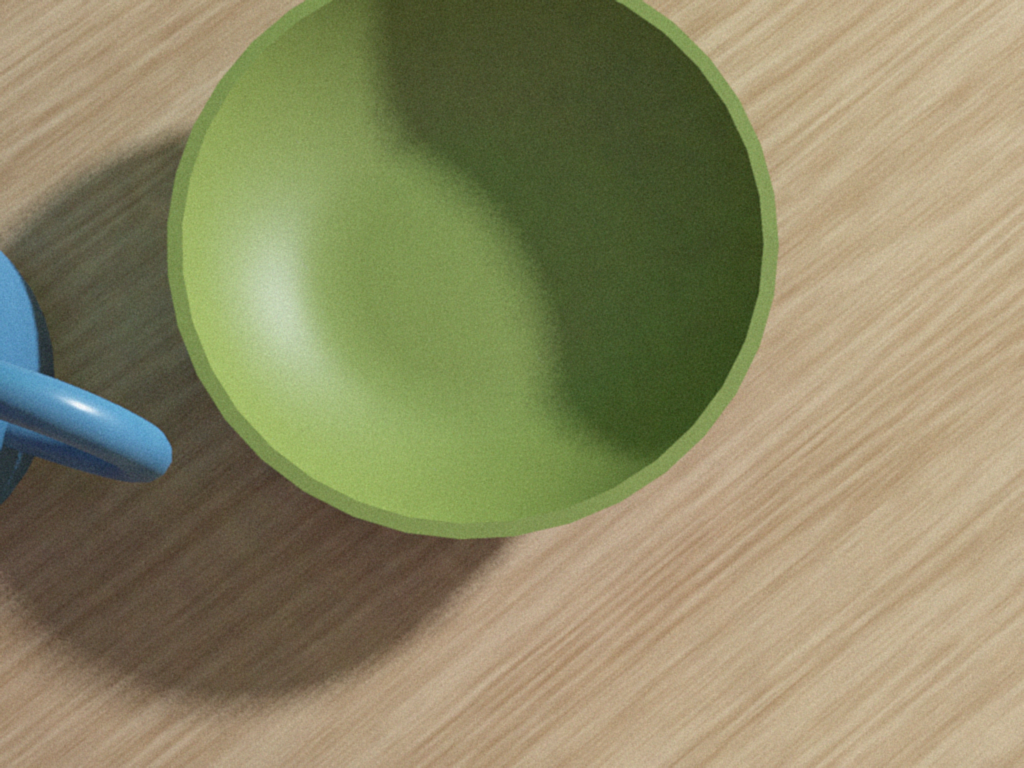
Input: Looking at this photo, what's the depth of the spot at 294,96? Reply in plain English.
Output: About 378 millimetres from the camera.
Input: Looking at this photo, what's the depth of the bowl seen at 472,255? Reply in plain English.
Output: About 384 millimetres from the camera.
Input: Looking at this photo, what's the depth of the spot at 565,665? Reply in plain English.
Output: About 370 millimetres from the camera.
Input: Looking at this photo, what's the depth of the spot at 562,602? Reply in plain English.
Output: About 372 millimetres from the camera.
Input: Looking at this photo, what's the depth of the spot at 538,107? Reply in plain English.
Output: About 388 millimetres from the camera.
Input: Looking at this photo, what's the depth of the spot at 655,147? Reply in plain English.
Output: About 381 millimetres from the camera.
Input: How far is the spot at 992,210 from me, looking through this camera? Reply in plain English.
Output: 390 millimetres.
